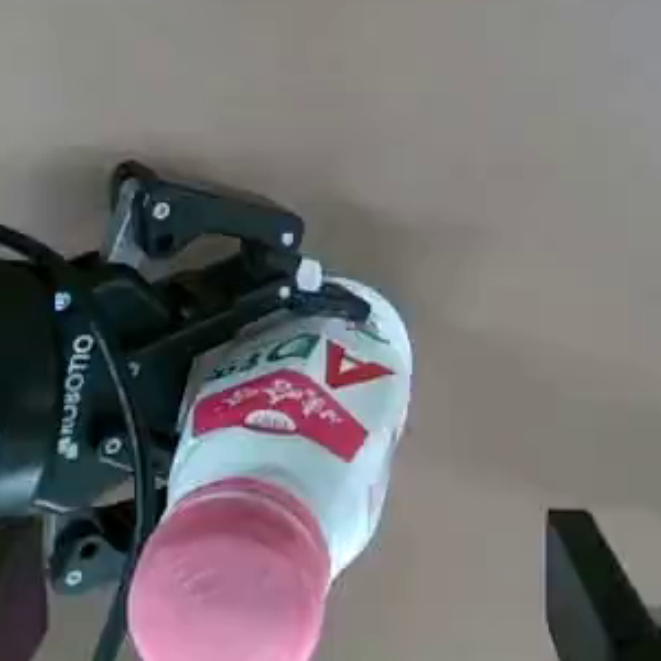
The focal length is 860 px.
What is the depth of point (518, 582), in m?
0.376
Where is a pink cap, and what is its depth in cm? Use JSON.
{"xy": [230, 580], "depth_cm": 18.0}
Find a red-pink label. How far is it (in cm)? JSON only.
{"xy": [285, 404], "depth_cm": 23.3}
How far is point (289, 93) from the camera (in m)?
0.361
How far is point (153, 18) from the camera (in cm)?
36.2
